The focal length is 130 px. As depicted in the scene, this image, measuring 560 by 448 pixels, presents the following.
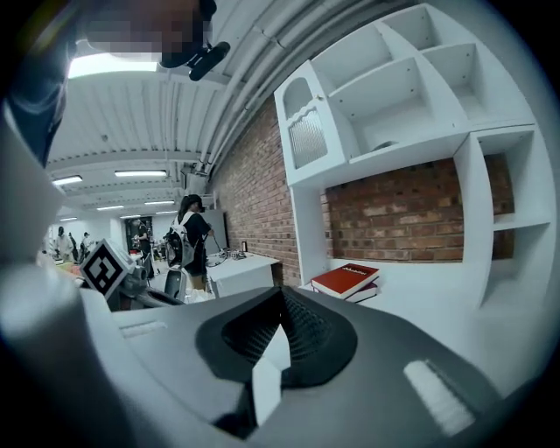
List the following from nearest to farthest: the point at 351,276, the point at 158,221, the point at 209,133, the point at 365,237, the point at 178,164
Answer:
the point at 351,276 → the point at 365,237 → the point at 209,133 → the point at 178,164 → the point at 158,221

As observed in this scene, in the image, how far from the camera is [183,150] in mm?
2276

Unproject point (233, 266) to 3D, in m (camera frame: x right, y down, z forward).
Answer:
(-0.454, 0.416, 1.170)

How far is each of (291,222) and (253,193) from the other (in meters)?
0.713

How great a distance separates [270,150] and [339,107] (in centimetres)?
87.7

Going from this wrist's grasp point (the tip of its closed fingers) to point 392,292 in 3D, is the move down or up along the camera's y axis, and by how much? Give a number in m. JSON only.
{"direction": "down", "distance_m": 0.224}

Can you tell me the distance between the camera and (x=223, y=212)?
2538 mm

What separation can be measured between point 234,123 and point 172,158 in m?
1.818

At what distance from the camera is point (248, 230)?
175.0cm

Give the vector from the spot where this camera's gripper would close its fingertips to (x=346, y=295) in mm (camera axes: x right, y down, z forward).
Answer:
(228, 193, 280)

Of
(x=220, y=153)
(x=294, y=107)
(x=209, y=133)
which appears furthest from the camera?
(x=220, y=153)

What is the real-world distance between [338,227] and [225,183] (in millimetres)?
2239

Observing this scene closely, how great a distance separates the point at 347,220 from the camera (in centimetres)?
72.9

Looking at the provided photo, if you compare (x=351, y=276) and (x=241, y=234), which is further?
(x=241, y=234)

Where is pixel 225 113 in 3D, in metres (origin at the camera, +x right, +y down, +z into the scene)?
(-0.797, -1.552, 1.481)

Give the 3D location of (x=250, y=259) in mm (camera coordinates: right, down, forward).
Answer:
(-333, 403, 1384)

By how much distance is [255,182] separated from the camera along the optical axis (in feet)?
4.918

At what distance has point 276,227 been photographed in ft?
4.124

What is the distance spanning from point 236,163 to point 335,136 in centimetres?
183.0

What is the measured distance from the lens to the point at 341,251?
0.774 meters

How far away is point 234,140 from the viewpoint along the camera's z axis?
75.50 inches

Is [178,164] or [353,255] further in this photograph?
[178,164]

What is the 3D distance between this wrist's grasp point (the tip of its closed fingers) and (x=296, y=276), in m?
1.103

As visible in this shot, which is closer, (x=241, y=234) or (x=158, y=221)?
(x=241, y=234)

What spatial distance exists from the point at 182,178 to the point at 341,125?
13.279 feet

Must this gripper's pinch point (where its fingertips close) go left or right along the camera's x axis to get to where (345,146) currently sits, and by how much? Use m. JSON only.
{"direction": "right", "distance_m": 0.241}

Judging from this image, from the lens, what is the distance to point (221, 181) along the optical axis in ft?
8.255
